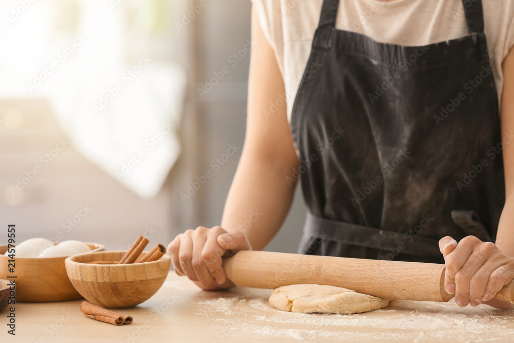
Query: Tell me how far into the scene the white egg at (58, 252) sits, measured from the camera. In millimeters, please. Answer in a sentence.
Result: In this image, the depth of the white egg at (58, 252) is roughly 989 mm.
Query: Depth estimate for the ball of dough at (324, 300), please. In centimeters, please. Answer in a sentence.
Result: The camera is separated from the ball of dough at (324, 300) by 91.6 cm.
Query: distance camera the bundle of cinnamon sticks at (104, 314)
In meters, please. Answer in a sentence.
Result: The bundle of cinnamon sticks at (104, 314) sits 0.891 m from the camera.
